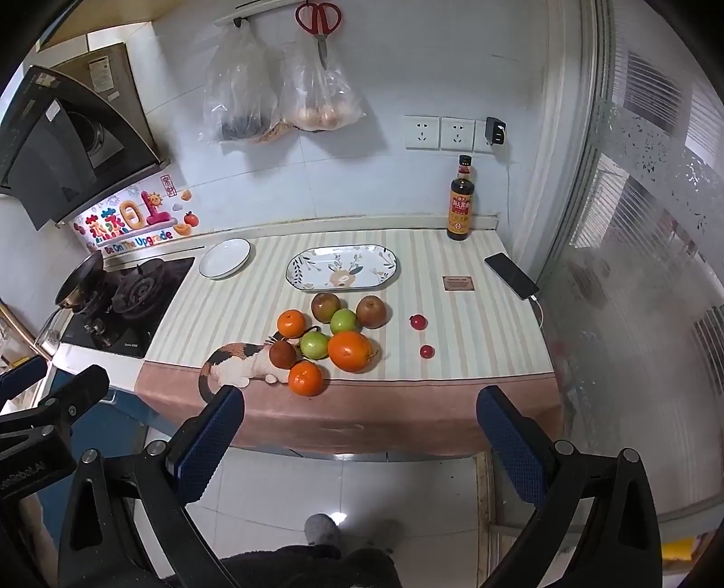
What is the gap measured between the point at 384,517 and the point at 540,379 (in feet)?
2.904

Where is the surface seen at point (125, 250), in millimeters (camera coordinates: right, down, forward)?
(-1038, -251, 893)

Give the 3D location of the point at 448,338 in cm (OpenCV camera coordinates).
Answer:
(18.2, 6.4, 55.9)

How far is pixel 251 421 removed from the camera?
504 millimetres

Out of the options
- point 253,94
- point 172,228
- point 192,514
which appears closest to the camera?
point 253,94

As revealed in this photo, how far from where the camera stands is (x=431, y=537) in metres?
0.829

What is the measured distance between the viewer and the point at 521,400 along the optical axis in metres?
0.447

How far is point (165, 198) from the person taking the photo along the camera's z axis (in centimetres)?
72.8

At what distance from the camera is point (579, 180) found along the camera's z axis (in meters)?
0.450

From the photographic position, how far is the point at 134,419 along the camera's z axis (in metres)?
1.034

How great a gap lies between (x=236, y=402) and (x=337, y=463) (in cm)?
117.2

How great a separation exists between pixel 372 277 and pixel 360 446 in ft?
1.291

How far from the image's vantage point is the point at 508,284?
628 mm

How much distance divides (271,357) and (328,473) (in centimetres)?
81.9

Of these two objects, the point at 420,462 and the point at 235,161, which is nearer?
the point at 235,161

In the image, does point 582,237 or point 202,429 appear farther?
point 582,237

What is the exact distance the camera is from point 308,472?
1059 millimetres

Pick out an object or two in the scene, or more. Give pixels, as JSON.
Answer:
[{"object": "frosted sliding door", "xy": [634, 253]}]
